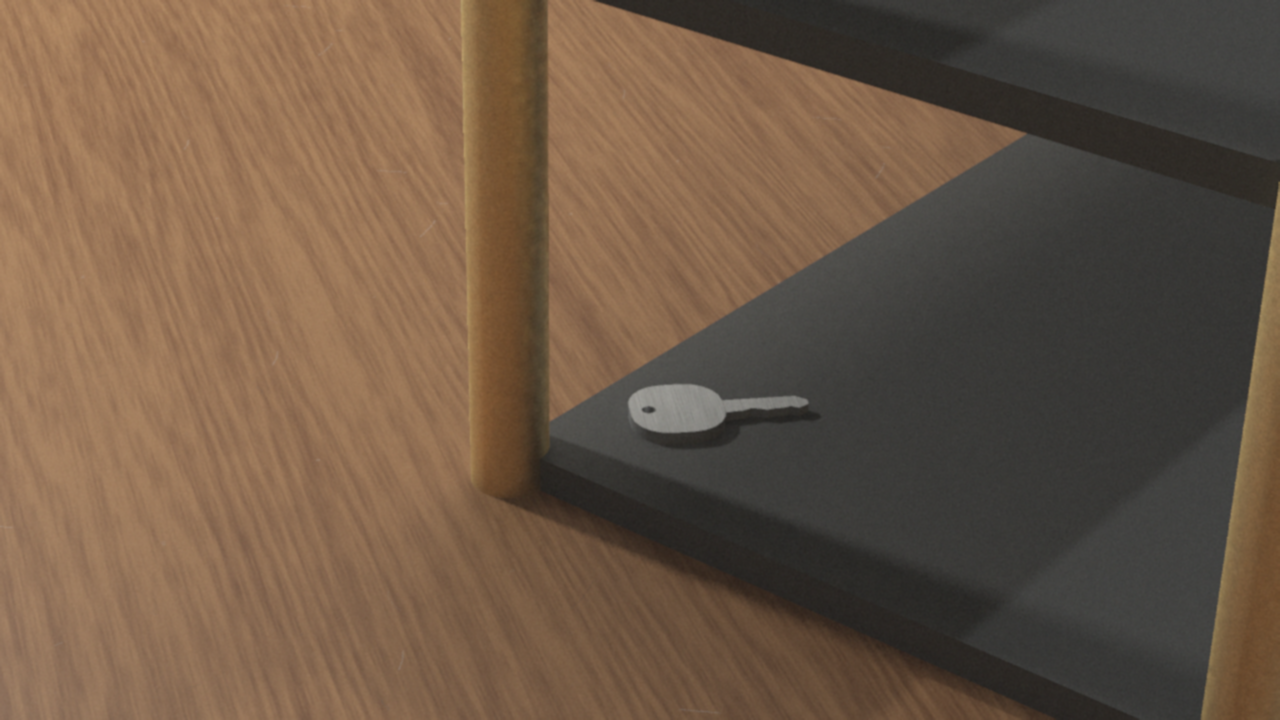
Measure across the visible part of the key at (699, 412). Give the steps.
Actual size ≈ 5.0 cm
Opposite edges: (628, 417), (807, 406)
Size in the image = √((807 - 628)² + (417 - 406)²) = 179 px
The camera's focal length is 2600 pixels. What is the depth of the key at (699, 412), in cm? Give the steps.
Distance = focal length × actual size / size in the image = 2600 × 5.0 / 179 = 72.6 cm
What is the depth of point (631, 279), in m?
0.82
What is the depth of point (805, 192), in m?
0.88
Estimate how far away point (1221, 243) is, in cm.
82.6
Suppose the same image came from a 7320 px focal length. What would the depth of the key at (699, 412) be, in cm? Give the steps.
Distance = focal length × actual size / size in the image = 7320 × 5.0 / 179 = 204.5 cm
